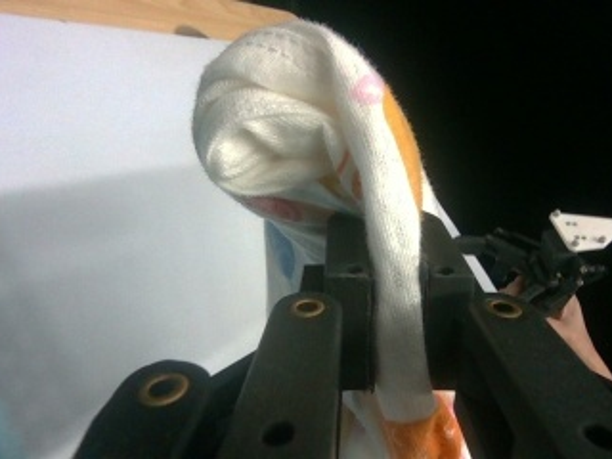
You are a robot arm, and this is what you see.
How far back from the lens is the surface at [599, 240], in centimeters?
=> 39.2
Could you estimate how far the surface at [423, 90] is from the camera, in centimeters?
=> 123.6
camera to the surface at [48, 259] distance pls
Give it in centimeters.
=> 26.5
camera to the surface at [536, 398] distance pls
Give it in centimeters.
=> 5.0
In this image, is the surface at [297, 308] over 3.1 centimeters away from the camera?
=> Yes
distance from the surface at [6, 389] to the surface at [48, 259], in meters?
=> 0.075
